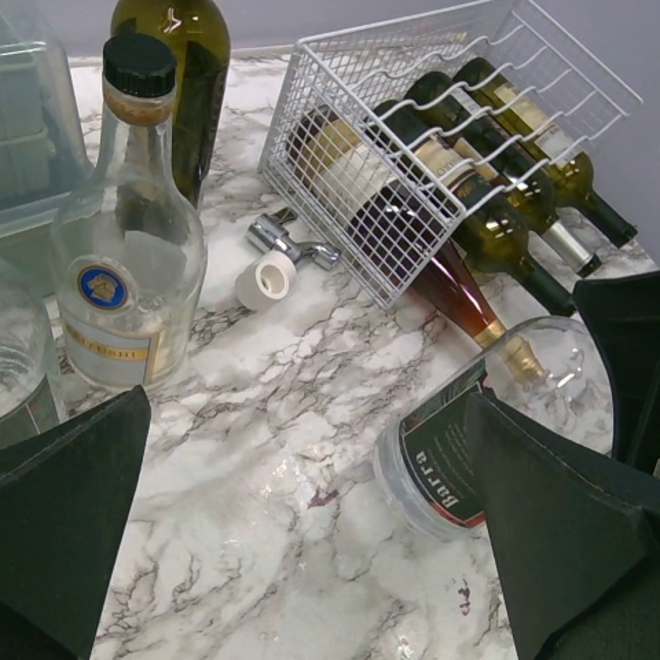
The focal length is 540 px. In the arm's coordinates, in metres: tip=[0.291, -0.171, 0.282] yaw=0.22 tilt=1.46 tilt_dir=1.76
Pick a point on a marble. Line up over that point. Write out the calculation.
Marble: pixel (266, 549)
Going straight down, the gripper lands at: (196, 570)
Gap right in the picture ≈ 0.047 m
Gap up in the picture ≈ 0.016 m
Picture right, in the arm's axes = (cos(yaw), sin(yaw)) = (cos(0.22), sin(0.22)) = (0.976, 0.218)
Picture up, in the arm's axes = (-sin(yaw), cos(yaw)) = (-0.218, 0.976)
Move = gap right × picture right + gap up × picture up = 0.047 × (0.976, 0.218) + 0.016 × (-0.218, 0.976) = (0.042, 0.026) m
New position = tip + move = (0.291, -0.171) + (0.042, 0.026) = (0.333, -0.145) m
Distance to move = √(0.042² + 0.026²) = 0.049 m
Lined up before moving (within 0.02 m)? 0.049 ≥ 0.02, so no
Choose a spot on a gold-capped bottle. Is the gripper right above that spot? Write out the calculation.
Gold-capped bottle: pixel (190, 26)
Going straight down, the gripper lands at: (196, 570)
Gap right in the picture ≈ -0.064 m
Gap up in the picture ≈ 0.264 m
Picture right, in the arm's axes = (cos(yaw), sin(yaw)) = (cos(0.22), sin(0.22)) = (0.976, 0.218)
Picture up, in the arm's axes = (-sin(yaw), cos(yaw)) = (-0.218, 0.976)
Move = gap right × picture right + gap up × picture up = -0.064 × (0.976, 0.218) + 0.264 × (-0.218, 0.976) = (-0.120, 0.244) m
New position = tip + move = (0.291, -0.171) + (-0.120, 0.244) = (0.171, 0.073) m
Distance to move = √((-0.120)² + 0.244²) = 0.272 m
Lined up (within 0.02 m)? 0.272 ≥ 0.02, so no
